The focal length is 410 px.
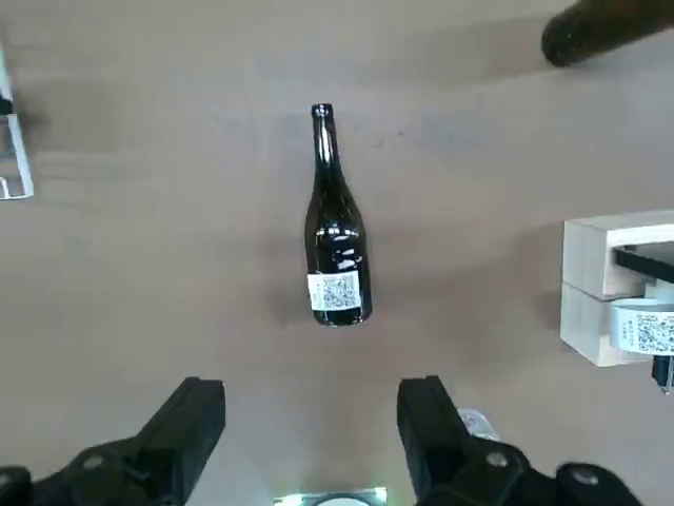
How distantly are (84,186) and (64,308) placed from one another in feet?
0.630

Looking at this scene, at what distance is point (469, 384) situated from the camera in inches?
26.76

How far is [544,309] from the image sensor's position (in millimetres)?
656

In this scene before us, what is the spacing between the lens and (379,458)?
27.72 inches

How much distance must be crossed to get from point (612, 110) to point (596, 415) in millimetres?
509

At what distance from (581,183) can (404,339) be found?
36.0 cm

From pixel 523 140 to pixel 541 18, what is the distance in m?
0.163

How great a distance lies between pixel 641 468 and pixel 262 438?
0.686 m

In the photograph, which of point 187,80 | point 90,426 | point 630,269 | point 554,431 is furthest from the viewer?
point 554,431

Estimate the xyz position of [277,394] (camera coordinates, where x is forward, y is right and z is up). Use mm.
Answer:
(666, -103, -225)

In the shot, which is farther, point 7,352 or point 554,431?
point 554,431

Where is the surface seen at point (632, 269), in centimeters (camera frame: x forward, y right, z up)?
(50.6, 36.6, -1.5)

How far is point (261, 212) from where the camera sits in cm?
59.6

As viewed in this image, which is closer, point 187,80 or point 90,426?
point 187,80

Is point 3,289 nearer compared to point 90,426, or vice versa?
point 3,289

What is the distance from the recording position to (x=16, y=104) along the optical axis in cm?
54.7

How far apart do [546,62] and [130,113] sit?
0.584m

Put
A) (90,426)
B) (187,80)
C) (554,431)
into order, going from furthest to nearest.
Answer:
(554,431), (90,426), (187,80)

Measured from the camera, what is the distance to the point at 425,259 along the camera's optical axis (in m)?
0.626

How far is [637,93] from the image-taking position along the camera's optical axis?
585mm

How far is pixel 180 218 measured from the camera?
0.592 metres

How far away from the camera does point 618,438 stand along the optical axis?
2.360 ft

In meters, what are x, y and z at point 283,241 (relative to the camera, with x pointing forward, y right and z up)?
(0.608, -0.084, 0.023)
